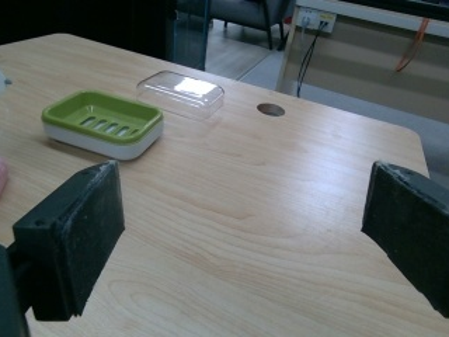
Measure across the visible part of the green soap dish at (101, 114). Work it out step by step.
True span ~ 13.3 cm
Edges: (48, 106), (154, 138)
Apparent span = sqrt((154 - 48)**2 + (138 - 106)**2) = 111 px
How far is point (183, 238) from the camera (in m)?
0.280
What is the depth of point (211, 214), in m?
0.310
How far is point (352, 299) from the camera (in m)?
0.249
